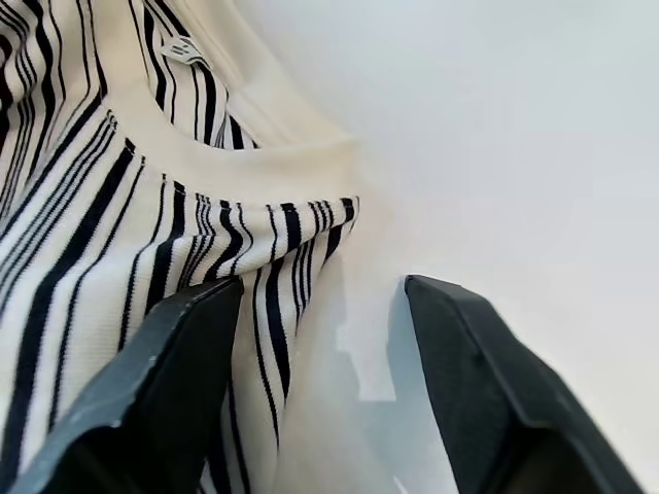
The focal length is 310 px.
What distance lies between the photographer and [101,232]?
0.090 metres

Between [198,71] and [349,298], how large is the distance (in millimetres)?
107

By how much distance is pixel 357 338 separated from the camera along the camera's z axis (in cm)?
10.3

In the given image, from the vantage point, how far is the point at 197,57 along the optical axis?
0.125 metres

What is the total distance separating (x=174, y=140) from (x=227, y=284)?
2.44 inches

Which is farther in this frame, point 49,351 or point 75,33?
point 75,33

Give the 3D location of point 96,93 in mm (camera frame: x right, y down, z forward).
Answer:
(-85, -64, 114)

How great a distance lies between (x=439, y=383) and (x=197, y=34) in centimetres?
15.7

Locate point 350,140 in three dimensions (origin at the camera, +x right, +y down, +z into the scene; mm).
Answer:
(9, -50, 124)

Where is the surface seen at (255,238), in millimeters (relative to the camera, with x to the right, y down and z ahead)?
(-22, -9, 96)

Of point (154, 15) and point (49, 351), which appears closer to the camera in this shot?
point (49, 351)

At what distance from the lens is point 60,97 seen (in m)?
0.112

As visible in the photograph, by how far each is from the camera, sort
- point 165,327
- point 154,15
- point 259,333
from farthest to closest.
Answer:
point 154,15 → point 259,333 → point 165,327

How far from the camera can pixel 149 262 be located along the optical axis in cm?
8.1

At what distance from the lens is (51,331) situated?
0.075 metres

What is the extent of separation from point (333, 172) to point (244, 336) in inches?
2.70

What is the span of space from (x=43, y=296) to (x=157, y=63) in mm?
98

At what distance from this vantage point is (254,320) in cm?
9.5

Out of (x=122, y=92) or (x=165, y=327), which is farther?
(x=122, y=92)

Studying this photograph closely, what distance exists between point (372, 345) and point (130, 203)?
89mm

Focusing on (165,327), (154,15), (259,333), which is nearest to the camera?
(165,327)

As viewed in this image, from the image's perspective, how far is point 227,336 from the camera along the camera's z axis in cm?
8.3

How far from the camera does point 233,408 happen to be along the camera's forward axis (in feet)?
0.282
